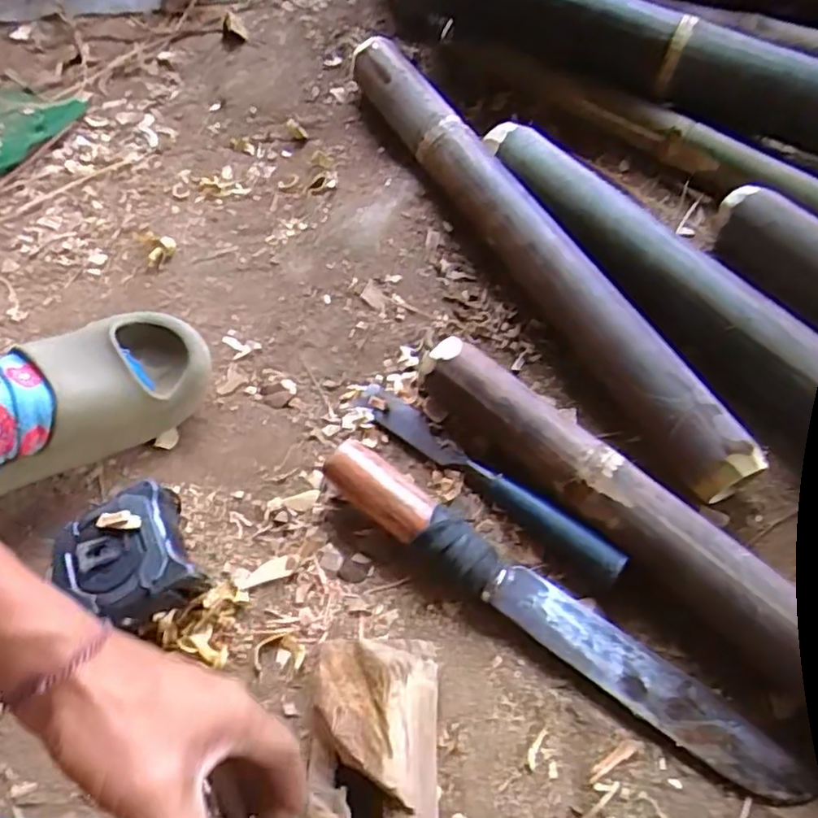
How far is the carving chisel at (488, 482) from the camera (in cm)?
46.1
